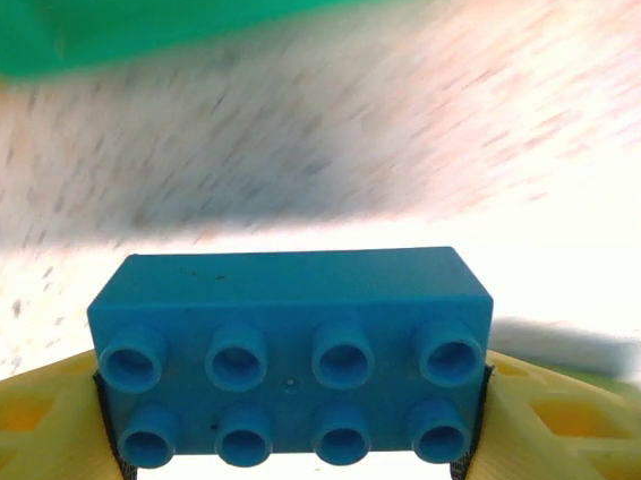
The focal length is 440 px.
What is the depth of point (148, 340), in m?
0.070
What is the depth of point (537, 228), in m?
0.142
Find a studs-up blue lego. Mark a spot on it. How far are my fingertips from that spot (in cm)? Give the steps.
Where the fingertips would meet: at (293, 372), depth ~ 9.3 cm
Studs-up blue lego: at (341, 356), depth ~ 7.3 cm
Ahead = object depth - fingertip depth = 7.3 - 9.3 = -2.0 cm
Right of the fingertips ~ 0.8 cm
Down from the fingertips ~ -1.0 cm
Straight-line distance = sqrt(ahead**2 + right**2 + down**2) = sqrt((-2.0)**2 + 0.8**2 + (-1.0)**2) = 2.4 cm
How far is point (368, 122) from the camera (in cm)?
12.9
